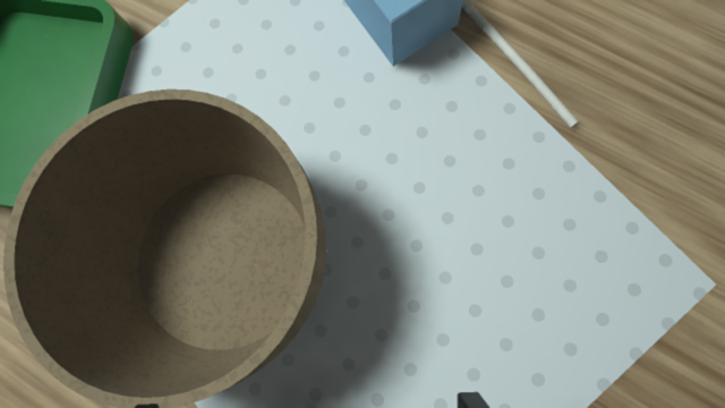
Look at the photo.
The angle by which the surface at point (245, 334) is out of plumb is 90 degrees.
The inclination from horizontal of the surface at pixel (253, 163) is 74 degrees.
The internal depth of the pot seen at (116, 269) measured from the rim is 7.3 centimetres.
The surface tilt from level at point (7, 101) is 0 degrees.
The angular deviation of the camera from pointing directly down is 12 degrees.
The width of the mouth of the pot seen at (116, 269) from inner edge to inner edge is 11.2 centimetres.
